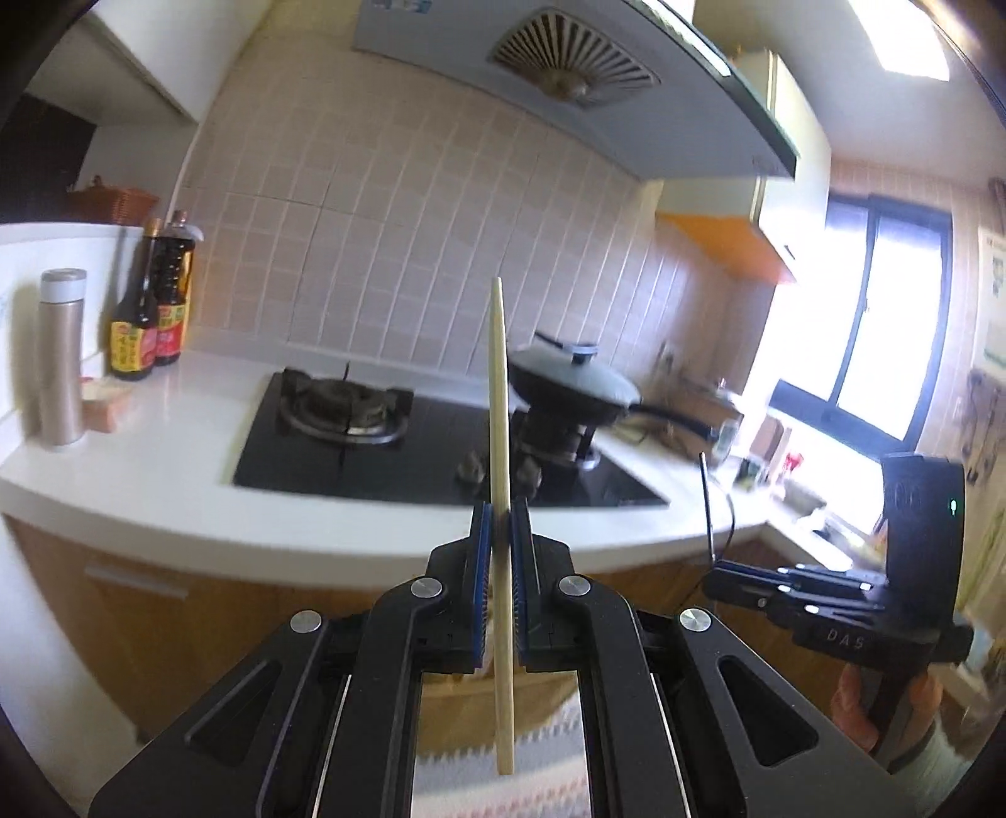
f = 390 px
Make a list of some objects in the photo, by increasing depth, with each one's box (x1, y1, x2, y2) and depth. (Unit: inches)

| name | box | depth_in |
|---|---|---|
| black gas stove | [233, 369, 667, 507] | 20.7 |
| black wok | [508, 332, 719, 441] | 26.7 |
| small wooden box | [661, 381, 744, 465] | 42.2 |

